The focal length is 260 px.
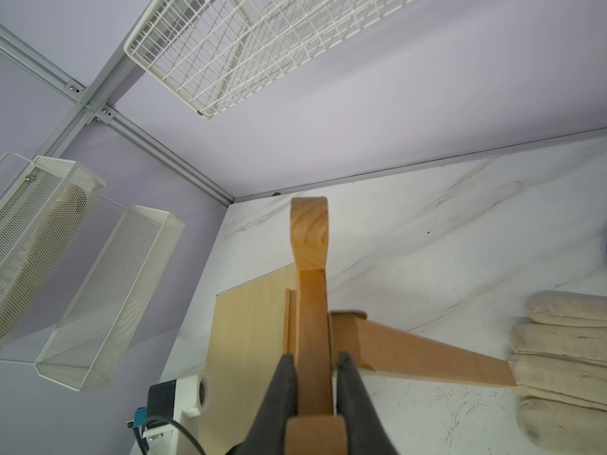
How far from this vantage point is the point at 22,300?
419 mm

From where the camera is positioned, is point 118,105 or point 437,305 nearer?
point 437,305

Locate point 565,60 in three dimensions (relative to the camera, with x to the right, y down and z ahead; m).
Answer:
(0.302, -0.180, 0.277)

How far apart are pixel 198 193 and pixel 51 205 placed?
362 millimetres

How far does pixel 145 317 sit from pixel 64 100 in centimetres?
48.3

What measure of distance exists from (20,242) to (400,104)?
605 millimetres

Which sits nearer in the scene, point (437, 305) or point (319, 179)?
point (437, 305)

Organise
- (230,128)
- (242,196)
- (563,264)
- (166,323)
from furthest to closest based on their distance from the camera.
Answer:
(242,196)
(166,323)
(230,128)
(563,264)

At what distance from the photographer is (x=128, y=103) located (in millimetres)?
583

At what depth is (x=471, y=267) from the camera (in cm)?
33.8

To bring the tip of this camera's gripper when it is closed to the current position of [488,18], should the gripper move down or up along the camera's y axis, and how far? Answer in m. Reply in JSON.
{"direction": "up", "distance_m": 0.264}

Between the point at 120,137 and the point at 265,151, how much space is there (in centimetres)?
35.7

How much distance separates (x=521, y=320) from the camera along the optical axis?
0.931ft

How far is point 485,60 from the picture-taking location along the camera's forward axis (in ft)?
0.99

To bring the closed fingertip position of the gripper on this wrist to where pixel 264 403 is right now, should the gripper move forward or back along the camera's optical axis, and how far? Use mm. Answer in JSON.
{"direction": "back", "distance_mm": 34}

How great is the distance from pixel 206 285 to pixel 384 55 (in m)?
0.63

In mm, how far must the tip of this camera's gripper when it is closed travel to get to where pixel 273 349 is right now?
413

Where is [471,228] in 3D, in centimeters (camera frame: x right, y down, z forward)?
(24.4, 0.2, 35.9)

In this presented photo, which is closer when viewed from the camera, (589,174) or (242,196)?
(589,174)

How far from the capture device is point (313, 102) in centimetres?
43.4

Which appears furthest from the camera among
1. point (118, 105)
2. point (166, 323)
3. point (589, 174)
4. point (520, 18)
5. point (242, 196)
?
point (242, 196)

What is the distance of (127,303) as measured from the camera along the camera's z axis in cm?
50.6

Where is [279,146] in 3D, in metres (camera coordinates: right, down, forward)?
(-0.050, -0.165, 0.554)

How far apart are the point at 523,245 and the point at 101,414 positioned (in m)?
0.87

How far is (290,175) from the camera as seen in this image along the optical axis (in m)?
0.64

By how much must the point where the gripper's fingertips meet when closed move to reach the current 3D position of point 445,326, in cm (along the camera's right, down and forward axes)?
(18.1, 7.1, 23.2)

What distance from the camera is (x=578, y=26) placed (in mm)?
251
